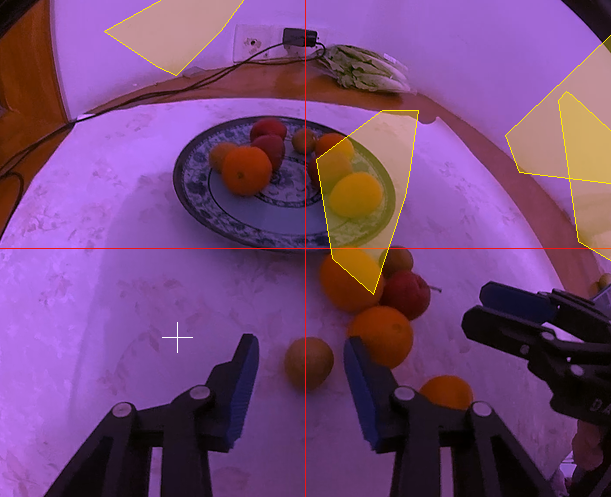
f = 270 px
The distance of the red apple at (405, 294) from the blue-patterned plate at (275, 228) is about 9 cm.
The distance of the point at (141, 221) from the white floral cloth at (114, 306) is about 7 cm.
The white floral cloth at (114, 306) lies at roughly 12 cm from the camera.
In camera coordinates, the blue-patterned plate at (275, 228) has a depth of 18 cm.
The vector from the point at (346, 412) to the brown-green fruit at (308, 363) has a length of 4 cm.
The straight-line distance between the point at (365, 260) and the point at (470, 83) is 67 cm.
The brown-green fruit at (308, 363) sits 11 cm from the camera.
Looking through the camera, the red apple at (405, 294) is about 14 cm away.
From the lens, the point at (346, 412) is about 12 cm away.
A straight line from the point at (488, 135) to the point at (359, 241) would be 64 cm long.
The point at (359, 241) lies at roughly 17 cm from the camera.
